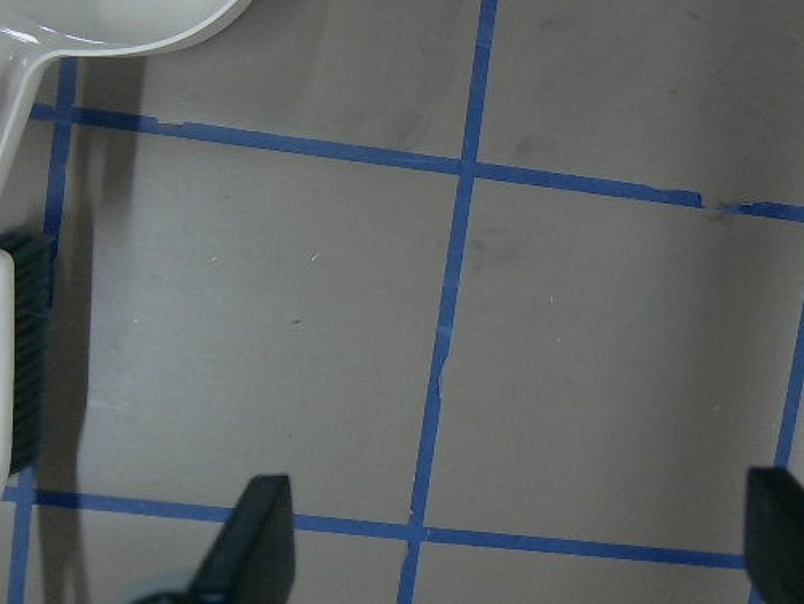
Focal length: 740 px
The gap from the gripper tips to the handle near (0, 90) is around 35.0 cm.
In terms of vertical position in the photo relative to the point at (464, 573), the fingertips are further up.
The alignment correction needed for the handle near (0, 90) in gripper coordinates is 24.7 cm to the left and 10.3 cm up.
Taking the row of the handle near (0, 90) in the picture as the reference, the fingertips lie below it.
